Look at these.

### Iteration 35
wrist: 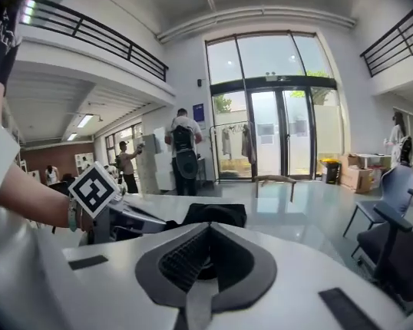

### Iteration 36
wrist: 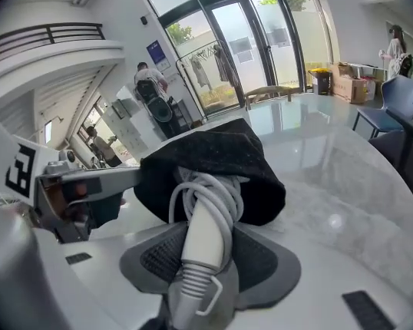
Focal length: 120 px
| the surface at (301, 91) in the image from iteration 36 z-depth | 197cm |
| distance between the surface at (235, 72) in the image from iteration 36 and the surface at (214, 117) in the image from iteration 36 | 111cm |
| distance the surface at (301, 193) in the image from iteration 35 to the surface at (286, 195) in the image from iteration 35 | 34cm |
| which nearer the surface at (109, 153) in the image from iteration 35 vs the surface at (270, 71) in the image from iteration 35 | the surface at (270, 71) in the image from iteration 35 |
